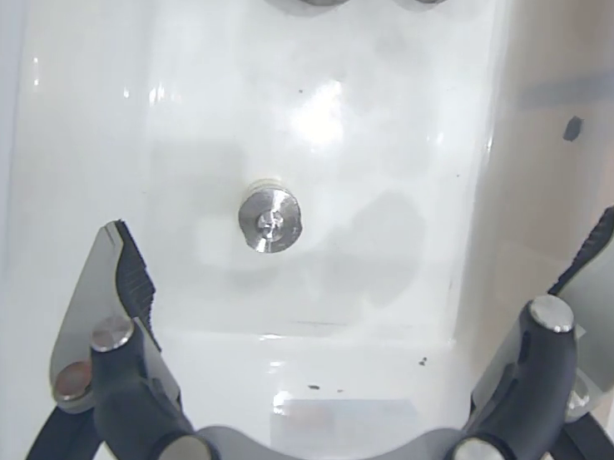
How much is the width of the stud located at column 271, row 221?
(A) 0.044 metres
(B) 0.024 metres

(B) 0.024 metres

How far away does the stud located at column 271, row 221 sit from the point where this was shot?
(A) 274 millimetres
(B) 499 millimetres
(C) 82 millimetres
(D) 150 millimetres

(D) 150 millimetres

